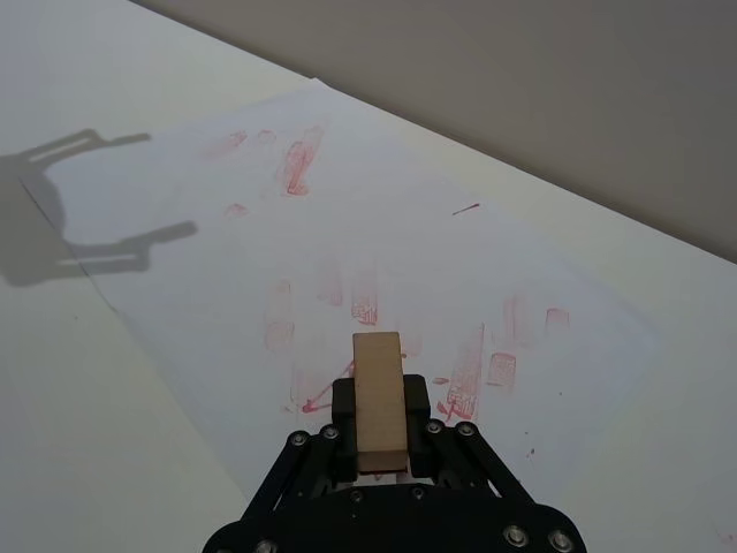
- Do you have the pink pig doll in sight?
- No.
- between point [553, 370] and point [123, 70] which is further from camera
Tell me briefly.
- I'd go with point [123, 70].
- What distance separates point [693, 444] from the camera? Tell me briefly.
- Around 0.209 meters.
